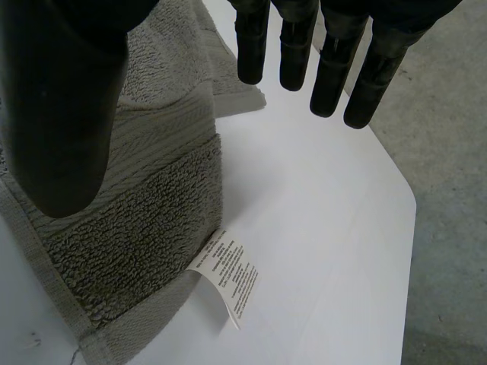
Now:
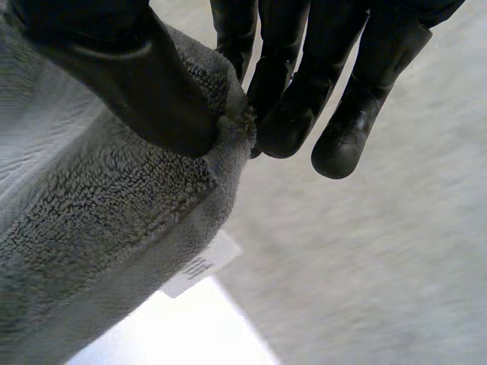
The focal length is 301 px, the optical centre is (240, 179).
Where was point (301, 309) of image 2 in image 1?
[452, 119]
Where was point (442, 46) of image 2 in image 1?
out of view
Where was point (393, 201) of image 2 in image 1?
out of view
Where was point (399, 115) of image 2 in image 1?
out of view
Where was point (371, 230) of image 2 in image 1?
out of view
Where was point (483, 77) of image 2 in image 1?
out of view
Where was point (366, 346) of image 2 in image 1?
out of view
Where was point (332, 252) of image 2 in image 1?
out of view
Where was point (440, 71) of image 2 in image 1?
out of view
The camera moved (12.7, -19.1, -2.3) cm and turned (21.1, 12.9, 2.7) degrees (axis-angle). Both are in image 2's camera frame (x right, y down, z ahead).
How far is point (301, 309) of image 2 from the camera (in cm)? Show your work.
Same point in image 1: (452, 119)
Lens distortion: small
Without the rotation = (452, 119) rotated by (-21.1, -12.9, -2.7) degrees = (361, 225)
Shift in y = 225 − 309 = -84 px
Pixels from centre = 225 − 179 = 46 px
Depth = (focal length × move down − pixels from centre × move ahead) / shift = (301 × (-19.1) − 46 × (-2.3)) / (-84) = (-5749.1 − (-105.8)) / (-84) = -5643.3 / (-84) = 67.2 cm
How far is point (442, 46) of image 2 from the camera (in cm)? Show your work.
Same point in image 1: out of view, so can't triangulate
Depth by eye ≈ 55.0 cm
